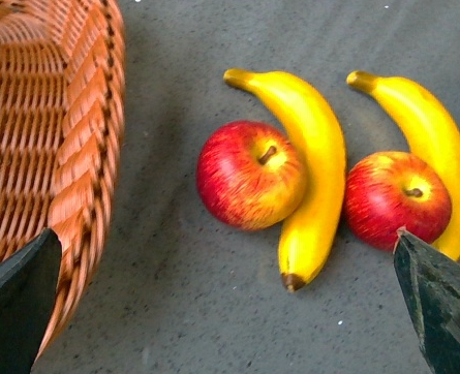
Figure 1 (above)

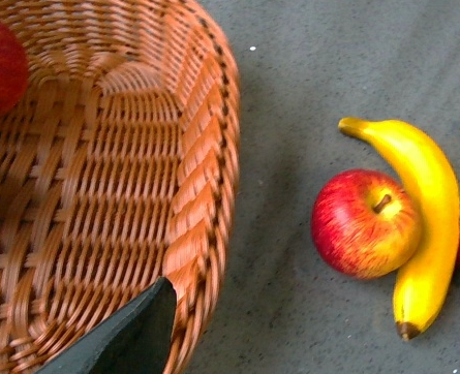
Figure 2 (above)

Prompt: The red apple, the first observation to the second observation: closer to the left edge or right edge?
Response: right edge

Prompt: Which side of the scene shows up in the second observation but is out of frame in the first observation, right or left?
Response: left

